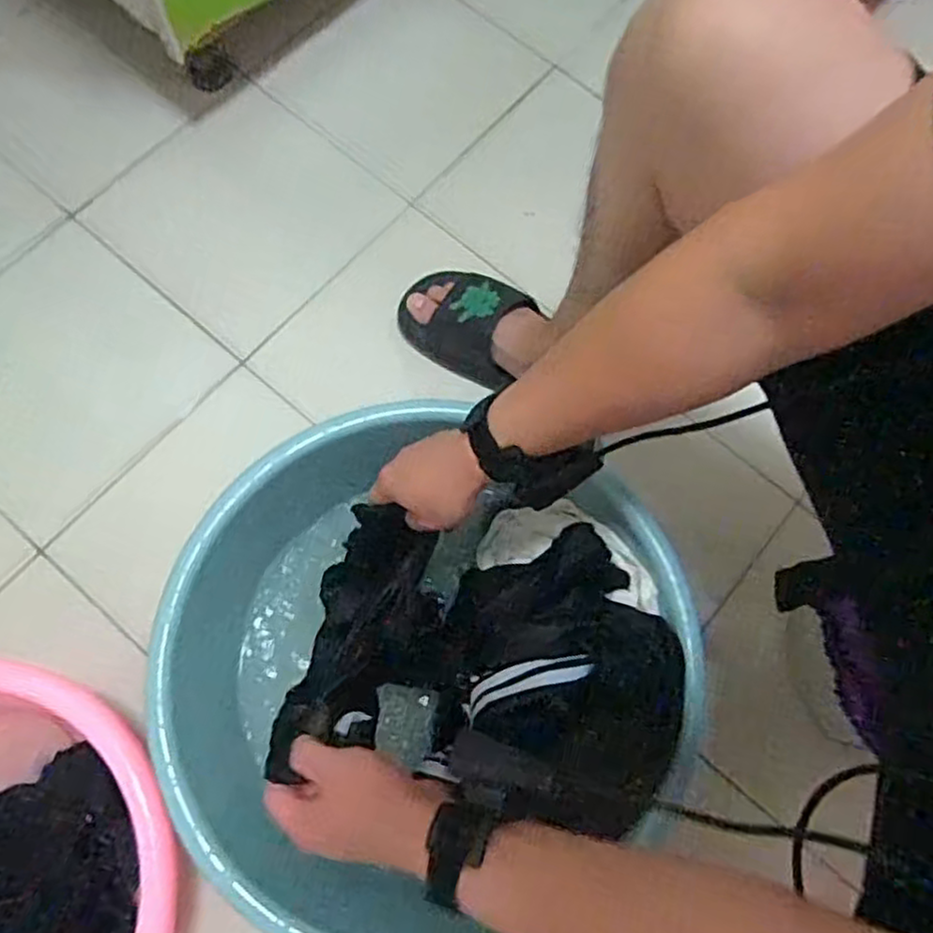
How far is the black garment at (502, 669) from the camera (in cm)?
65.0
